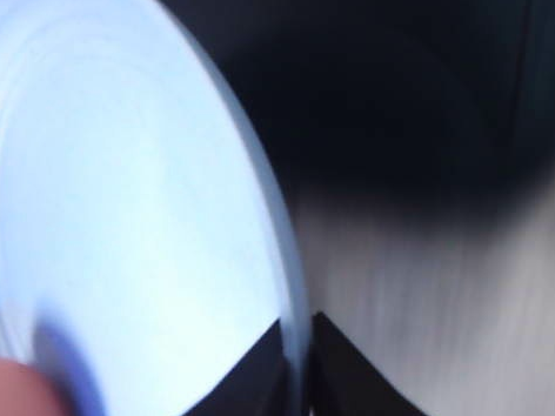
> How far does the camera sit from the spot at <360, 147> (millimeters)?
165
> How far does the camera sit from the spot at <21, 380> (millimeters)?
193
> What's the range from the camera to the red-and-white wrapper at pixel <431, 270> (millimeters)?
Red-and-white wrapper not found
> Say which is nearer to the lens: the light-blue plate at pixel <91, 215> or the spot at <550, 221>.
spot at <550, 221>
